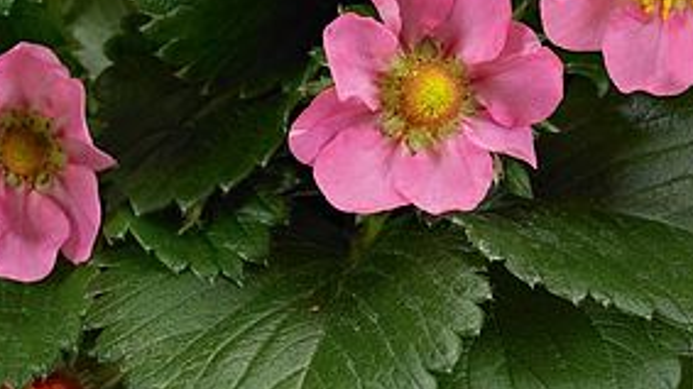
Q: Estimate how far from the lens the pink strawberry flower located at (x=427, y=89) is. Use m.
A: 0.424 metres
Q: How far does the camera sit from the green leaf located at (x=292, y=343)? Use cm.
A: 42.4 centimetres
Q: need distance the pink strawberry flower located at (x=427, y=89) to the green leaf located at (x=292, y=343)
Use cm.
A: 3.9 centimetres
